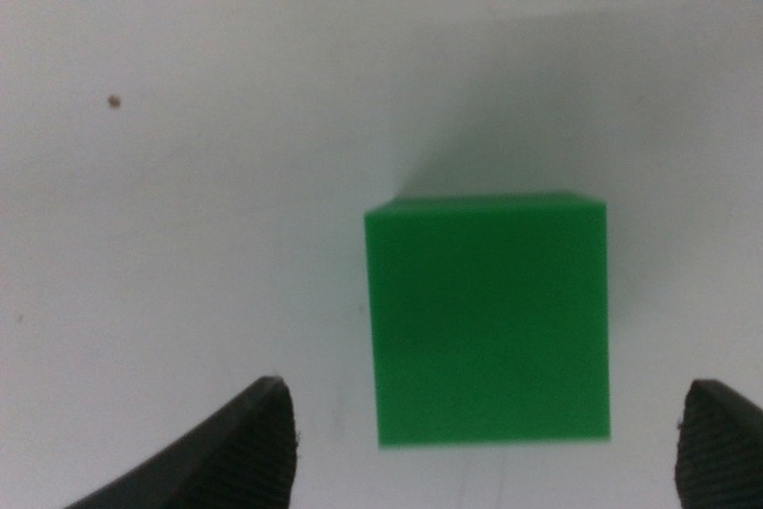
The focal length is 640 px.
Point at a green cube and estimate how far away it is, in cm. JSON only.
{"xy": [486, 324], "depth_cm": 13.7}
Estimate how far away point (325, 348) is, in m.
0.184
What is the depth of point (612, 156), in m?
0.174
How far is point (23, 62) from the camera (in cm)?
17.4
